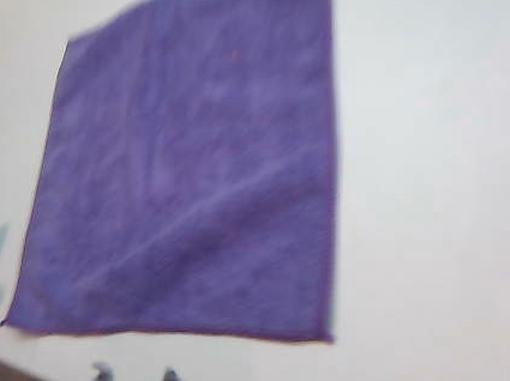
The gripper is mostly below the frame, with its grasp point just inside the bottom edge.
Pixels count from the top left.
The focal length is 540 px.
In 3D, how far are the fingertips from the cloth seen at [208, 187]? Use cm. Answer in JSON.
=> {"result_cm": 26.4}
